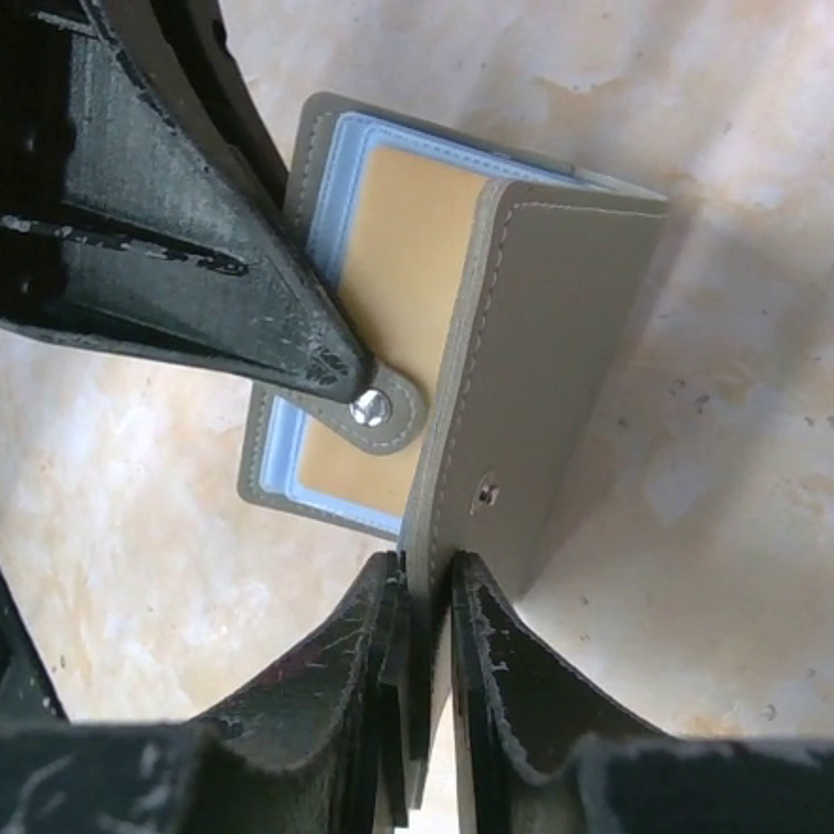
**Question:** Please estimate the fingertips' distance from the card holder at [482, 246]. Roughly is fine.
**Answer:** 6 cm

